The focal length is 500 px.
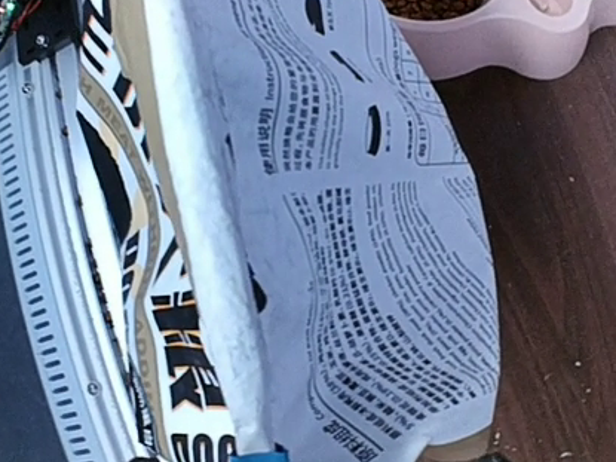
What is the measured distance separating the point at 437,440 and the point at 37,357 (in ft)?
1.195

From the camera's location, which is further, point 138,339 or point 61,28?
point 61,28

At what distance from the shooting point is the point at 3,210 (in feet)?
1.300

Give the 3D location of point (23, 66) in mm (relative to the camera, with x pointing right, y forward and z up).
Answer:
(-270, 407, 154)

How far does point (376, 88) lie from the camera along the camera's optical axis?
0.185 metres

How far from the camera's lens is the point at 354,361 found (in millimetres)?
154

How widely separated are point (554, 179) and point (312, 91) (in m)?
0.243

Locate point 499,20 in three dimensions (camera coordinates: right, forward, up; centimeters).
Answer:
(12.5, 29.4, 13.7)

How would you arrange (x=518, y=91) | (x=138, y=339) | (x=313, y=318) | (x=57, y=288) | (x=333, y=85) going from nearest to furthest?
(x=313, y=318) → (x=333, y=85) → (x=138, y=339) → (x=518, y=91) → (x=57, y=288)

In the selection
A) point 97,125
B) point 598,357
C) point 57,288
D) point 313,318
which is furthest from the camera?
point 57,288

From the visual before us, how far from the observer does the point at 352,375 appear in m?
0.148

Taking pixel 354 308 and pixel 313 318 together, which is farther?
pixel 354 308

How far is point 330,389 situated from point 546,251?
241mm

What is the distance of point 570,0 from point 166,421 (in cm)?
34.2

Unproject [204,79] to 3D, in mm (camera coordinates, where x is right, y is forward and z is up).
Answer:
(-21, 97, 30)

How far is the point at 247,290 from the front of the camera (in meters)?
0.095

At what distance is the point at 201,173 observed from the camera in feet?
0.307

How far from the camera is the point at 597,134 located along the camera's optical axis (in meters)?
0.322

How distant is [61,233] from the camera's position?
0.383 meters

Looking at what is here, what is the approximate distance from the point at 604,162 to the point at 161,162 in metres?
0.330

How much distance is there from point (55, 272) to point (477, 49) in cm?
36.7

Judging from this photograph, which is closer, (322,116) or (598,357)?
(322,116)

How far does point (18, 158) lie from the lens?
0.399 metres
